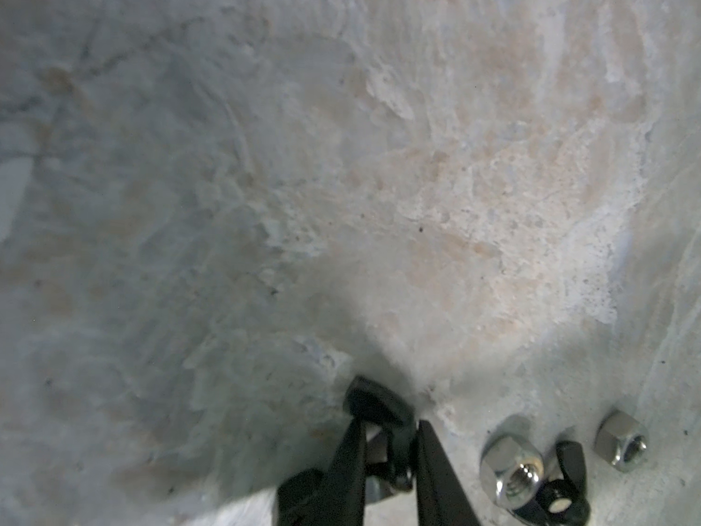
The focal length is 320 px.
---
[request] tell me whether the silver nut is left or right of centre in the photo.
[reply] right
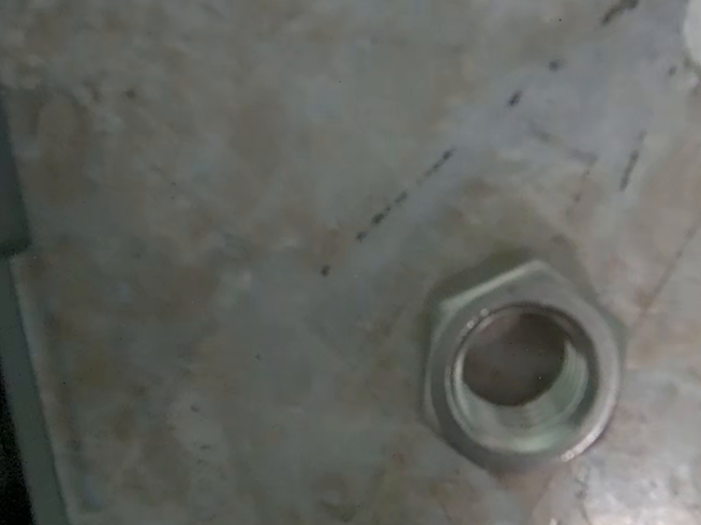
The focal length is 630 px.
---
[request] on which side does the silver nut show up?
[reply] right
